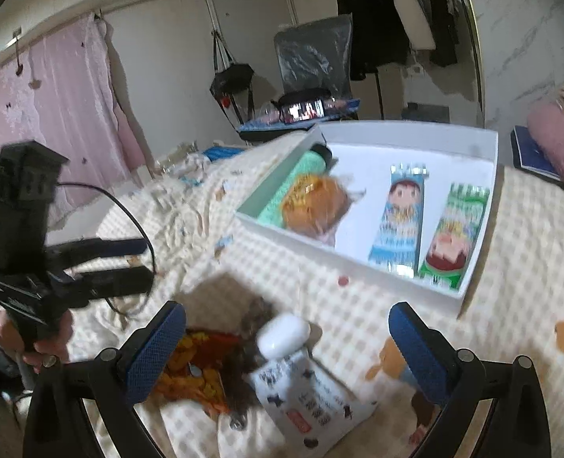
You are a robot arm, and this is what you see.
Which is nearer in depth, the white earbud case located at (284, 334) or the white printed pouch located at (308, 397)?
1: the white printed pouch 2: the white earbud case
1

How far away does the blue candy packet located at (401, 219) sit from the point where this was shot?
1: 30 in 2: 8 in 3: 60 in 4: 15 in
2

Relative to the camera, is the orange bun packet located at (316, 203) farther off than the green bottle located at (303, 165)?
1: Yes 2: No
2

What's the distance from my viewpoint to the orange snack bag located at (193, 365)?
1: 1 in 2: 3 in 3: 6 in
3

